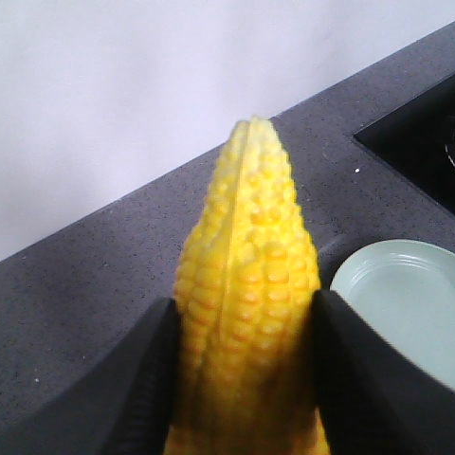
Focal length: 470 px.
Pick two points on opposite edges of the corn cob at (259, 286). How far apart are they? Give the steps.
Real span ~ 3.5 cm
Endpoints: (174, 286), (318, 286)
Span in the image = 318 - 174 = 144 px
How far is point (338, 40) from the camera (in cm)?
68.5
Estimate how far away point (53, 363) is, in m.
0.46
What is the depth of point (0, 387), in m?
0.45
